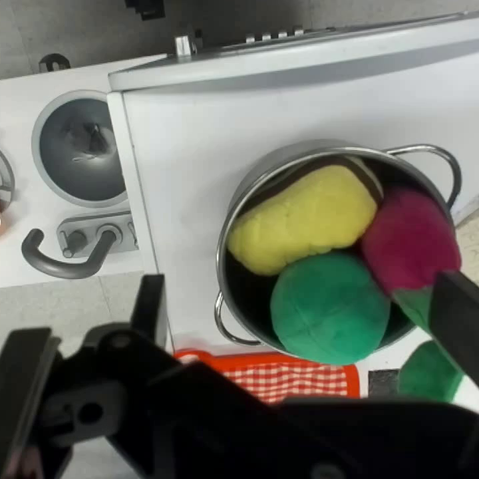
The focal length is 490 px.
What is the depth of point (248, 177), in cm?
28.4
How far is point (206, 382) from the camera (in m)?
0.094
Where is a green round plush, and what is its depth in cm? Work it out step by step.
Pixel: (330, 305)
Opposite edges: (273, 293), (387, 321)
Span in pixels = sqrt((387 - 273)**2 + (321 - 293)**2) = 117 px
Physical span ~ 5.8 cm
Distance from the camera = focal length * physical span / span in pixels = 490 * 5.8 / 117 = 24.3 cm
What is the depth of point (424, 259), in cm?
22.1
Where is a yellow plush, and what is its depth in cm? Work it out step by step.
Pixel: (312, 217)
Opposite edges: (287, 174), (318, 254)
Span in pixels = sqrt((318 - 287)**2 + (254 - 174)**2) = 86 px
Physical span ~ 4.4 cm
Distance from the camera = focal length * physical span / span in pixels = 490 * 4.4 / 86 = 25.1 cm
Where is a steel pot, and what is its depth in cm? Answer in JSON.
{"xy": [244, 293], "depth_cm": 27.7}
